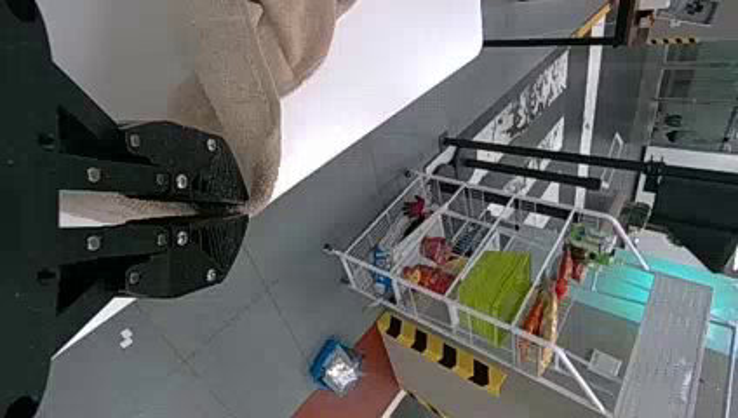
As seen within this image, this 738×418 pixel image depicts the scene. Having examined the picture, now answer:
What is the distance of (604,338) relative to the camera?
193.5 cm

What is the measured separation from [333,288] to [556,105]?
3.229 meters

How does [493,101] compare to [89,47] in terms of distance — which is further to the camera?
[493,101]

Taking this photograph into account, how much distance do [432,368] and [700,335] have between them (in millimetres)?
1289

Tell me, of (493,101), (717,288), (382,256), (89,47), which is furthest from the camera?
(493,101)

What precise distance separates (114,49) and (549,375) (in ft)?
6.686

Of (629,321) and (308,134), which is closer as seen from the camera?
(308,134)

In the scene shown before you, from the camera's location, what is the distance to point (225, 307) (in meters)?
1.489

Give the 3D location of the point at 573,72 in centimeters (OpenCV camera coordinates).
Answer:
(222.7, -151.4, 420.2)

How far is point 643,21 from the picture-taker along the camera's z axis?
161.9cm

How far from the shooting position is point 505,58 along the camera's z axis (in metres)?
2.859

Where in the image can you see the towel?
(253, 112)

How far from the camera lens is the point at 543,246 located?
6.626ft

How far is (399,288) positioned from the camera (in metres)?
1.751

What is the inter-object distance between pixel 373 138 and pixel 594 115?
4.768m

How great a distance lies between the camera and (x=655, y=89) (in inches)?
371.46

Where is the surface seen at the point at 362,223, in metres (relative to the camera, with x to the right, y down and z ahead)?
(-0.063, 0.087, 2.021)

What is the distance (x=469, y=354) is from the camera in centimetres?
201.4
